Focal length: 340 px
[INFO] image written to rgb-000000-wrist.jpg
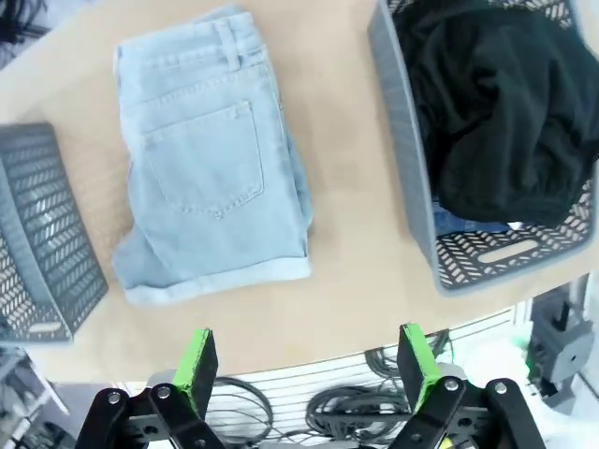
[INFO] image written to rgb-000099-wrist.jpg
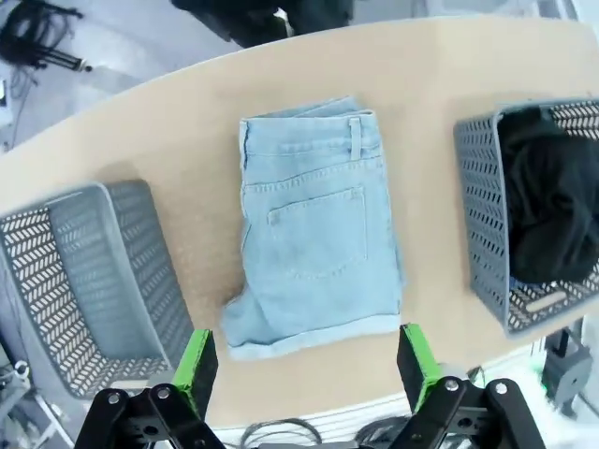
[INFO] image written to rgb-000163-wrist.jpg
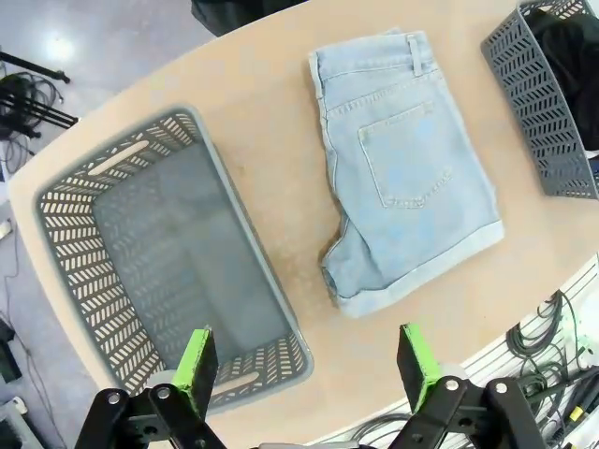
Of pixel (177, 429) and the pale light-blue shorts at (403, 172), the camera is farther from the pale light-blue shorts at (403, 172).
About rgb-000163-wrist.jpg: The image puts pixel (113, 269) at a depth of 41.5 centimetres.
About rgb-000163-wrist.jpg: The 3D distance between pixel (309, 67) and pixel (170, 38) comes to 116.5 centimetres.
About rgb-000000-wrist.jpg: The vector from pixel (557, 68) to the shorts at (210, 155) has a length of 35.3 centimetres.
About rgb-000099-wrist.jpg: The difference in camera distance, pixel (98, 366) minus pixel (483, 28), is 8.6 centimetres.
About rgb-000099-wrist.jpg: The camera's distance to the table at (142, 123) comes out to 42.7 centimetres.
